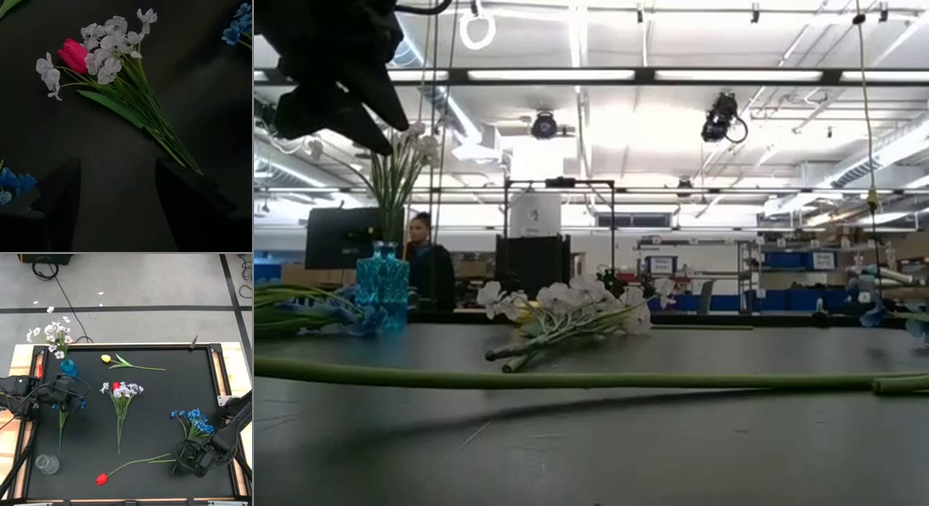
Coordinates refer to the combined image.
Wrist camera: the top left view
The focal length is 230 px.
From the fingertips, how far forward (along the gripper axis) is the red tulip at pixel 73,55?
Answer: 21.1 cm.
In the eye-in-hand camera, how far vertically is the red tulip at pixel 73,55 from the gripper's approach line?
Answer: 4.3 cm up.
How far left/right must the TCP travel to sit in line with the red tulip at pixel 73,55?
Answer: 4.2 cm left.
